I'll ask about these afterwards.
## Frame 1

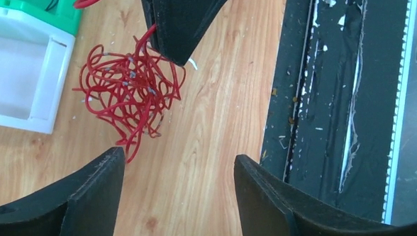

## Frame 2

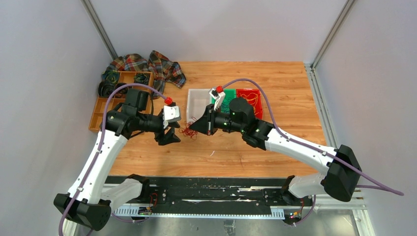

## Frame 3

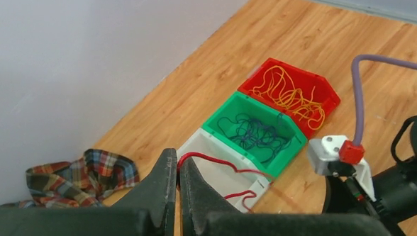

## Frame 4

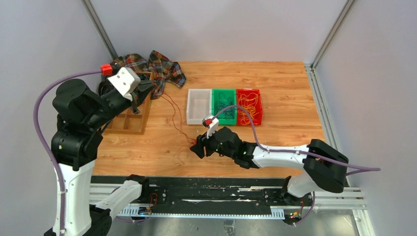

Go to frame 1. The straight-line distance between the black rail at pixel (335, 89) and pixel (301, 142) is 0.081 m.
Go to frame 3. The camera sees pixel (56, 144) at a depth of 0.738 m.
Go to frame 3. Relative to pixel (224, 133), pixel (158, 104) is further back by 0.128 m.
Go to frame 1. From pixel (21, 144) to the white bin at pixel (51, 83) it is 0.094 m.
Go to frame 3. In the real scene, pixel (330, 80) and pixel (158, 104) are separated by 0.442 m, point to point.
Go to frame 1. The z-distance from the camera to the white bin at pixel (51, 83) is 0.335 m.
